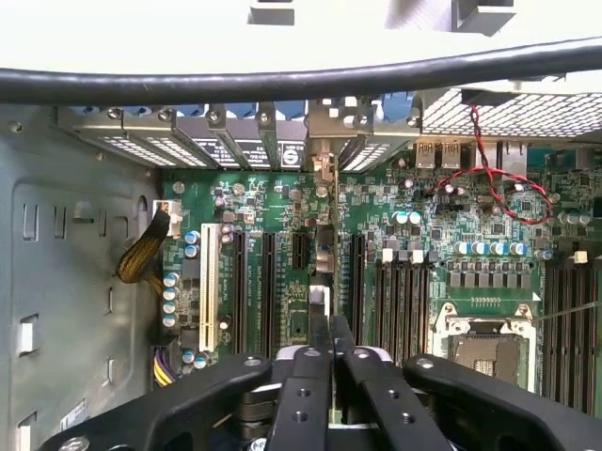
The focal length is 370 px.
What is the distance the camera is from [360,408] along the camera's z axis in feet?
0.305

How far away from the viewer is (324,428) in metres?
0.074

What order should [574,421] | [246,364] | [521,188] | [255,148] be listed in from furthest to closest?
[521,188] → [255,148] → [246,364] → [574,421]

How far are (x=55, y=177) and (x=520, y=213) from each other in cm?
28.4

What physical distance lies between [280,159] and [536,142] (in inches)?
6.49

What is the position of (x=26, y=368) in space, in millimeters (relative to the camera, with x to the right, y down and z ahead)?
(-103, 52, 137)

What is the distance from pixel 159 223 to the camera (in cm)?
20.4

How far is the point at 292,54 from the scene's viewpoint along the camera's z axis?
0.107 meters

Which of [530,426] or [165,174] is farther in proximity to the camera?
[165,174]

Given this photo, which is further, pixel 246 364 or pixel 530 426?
pixel 246 364

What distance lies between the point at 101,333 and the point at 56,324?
41mm

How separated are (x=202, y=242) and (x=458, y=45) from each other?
18.8 centimetres

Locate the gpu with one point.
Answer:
[334,236]

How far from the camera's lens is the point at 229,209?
0.260m

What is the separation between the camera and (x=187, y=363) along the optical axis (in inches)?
10.01

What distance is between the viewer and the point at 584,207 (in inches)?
10.57

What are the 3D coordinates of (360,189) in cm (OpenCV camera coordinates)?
(4.3, -2.9, 26.3)

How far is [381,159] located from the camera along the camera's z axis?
20.8 cm
